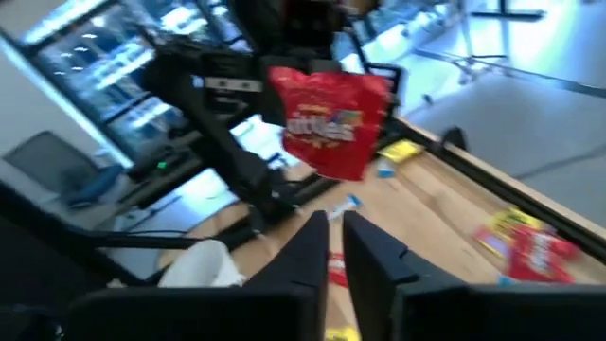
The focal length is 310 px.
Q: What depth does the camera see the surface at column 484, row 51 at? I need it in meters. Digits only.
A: 2.51
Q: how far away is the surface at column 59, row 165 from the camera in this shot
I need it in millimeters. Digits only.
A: 2863
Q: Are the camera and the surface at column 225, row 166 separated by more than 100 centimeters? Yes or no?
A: no
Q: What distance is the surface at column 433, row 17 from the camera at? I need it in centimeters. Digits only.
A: 335
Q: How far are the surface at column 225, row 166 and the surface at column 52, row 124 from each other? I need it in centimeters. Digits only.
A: 321
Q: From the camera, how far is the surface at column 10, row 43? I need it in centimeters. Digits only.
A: 269
